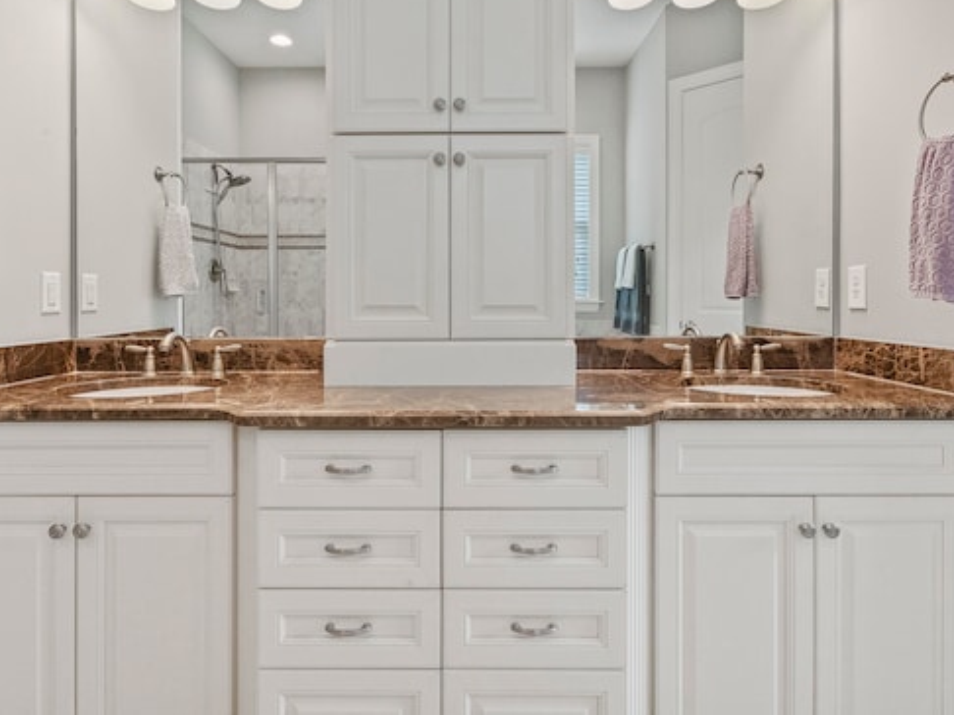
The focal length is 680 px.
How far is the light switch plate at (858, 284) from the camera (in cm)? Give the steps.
Endpoints: (856, 264), (856, 310)
Actual size ≈ 13.4 cm
Size in pixels = 310 - 264 = 46 px
Depth = focal length * actual size / size in pixels = 680 * 13.4 / 46 = 198.1 cm
